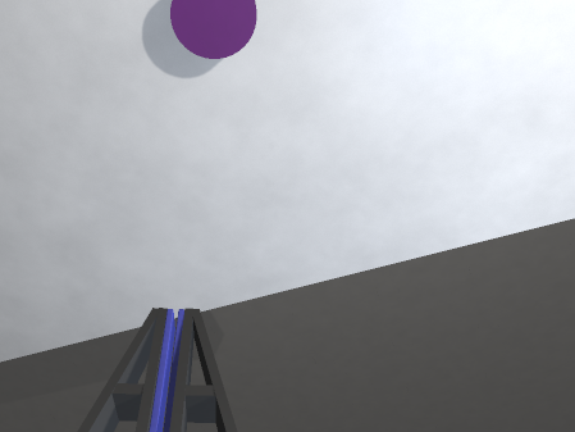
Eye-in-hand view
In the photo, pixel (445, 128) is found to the right of the gripper.
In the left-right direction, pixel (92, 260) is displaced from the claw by 12.1 cm to the left.
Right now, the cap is 23.7 cm from the gripper tips.
